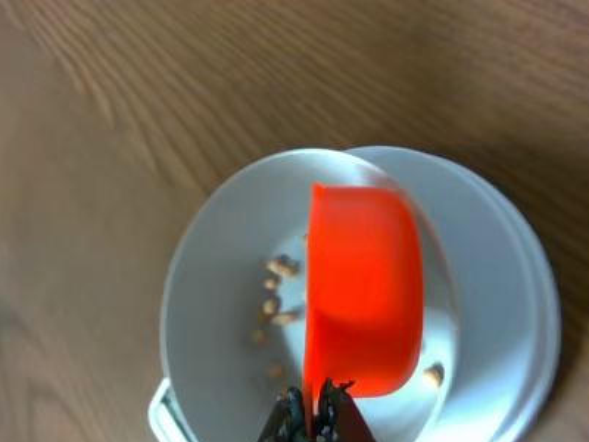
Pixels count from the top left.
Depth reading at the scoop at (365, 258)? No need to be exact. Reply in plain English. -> The depth of the scoop at (365, 258) is 5 in.
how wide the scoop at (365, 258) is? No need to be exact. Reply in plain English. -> The scoop at (365, 258) is roughly 1 in across.
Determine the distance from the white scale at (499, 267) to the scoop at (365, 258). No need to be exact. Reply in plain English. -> Going straight from the white scale at (499, 267) to the scoop at (365, 258) covers 3 in.
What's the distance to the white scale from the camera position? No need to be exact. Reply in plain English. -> Along the camera's viewing axis, the white scale is 7 in out.
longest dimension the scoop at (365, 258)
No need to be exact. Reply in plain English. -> The true length of the scoop at (365, 258), not its pixel size, is 2 in.
